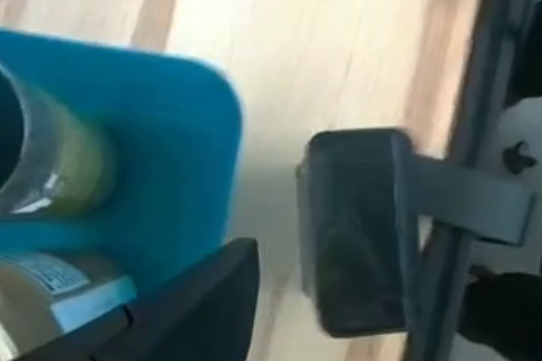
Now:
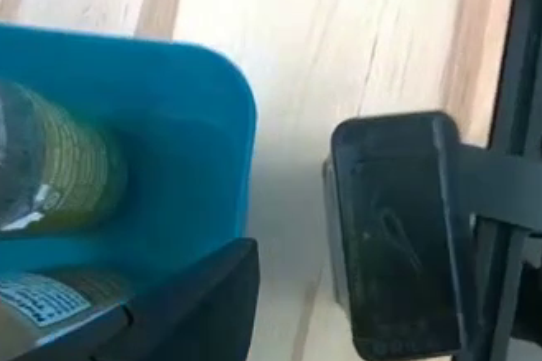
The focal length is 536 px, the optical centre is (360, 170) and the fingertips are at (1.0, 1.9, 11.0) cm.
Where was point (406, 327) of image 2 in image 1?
[362, 309]
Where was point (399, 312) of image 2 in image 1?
[357, 296]
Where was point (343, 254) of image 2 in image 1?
[313, 245]
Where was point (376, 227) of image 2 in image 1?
[342, 223]
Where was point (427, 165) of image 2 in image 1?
[385, 173]
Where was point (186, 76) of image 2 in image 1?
[179, 85]
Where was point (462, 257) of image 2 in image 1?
[410, 253]
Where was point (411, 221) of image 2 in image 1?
[370, 220]
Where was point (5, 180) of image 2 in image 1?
[24, 170]
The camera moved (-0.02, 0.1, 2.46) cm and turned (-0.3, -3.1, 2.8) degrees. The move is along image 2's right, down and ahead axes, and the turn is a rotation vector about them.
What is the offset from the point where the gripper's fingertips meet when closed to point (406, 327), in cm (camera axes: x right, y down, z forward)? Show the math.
Match in image 1: (362, 309)
Lens distortion: small
Corrected for the turn = (362, 309) rotated by (0.3, 3.1, -2.8) degrees = (398, 305)
Disparity in y = 305 − 327 = -22 px
Pixels from centre = 305 − 170 = 135 px
Depth = (focal length × move down − pixels from centre × move ahead) ÷ disparity = (536 × 0.1 − 135 × 2.46) ÷ (-22) = (53.6 − 332.1) ÷ (-22) = -278.5 ÷ (-22) = 12.7 cm
Right of the camera = (x − centre x) × depth ÷ focal length = (406 − 360) × 12.7 ÷ 536 = 1.1 cm
Down from the camera = (y − centre y) × depth ÷ focal length = (327 − 170) × 12.7 ÷ 536 = 3.7 cm
From the fingertips = (right, down, depth) − fingertips = (1.1, 3.7, 12.7) − (1.0, 1.9, 11.0) = (0.1, 1.8, 1.7) cm
Between the fingers? no
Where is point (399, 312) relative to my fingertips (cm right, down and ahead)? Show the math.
Match in image 1: (357, 296)
Lens distortion: small
Corrected for the turn = (357, 296) rotated by (0.3, 3.1, -2.8) degrees = (392, 293)
Disparity in y = 293 − 312 = -19 px
Pixels from centre = 293 − 170 = 123 px
Depth = (focal length × move down − pixels from centre × move ahead) ÷ disparity = (536 × 0.1 − 123 × 2.46) ÷ (-19) = (53.6 − 302.58) ÷ (-19) = -248.98 ÷ (-19) = 13.1 cm
Right of the camera = (x − centre x) × depth ÷ focal length = (399 − 360) × 13.1 ÷ 536 = 1.0 cm
Down from the camera = (y − centre y) × depth ÷ focal length = (312 − 170) × 13.1 ÷ 536 = 3.5 cm
From the fingertips = (right, down, depth) − fingertips = (1.0, 3.5, 13.1) − (1.0, 1.9, 11.0) = (0.0, 1.6, 2.1) cm
Between the fingers? no
